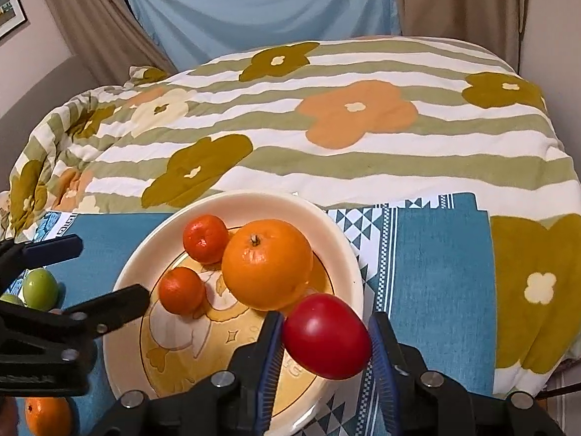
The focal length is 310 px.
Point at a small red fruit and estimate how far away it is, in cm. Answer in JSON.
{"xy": [325, 336], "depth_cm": 10.3}
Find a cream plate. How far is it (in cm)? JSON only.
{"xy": [159, 355], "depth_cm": 19.9}
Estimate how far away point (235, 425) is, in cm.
6.2
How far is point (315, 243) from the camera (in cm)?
21.7
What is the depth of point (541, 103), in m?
0.560
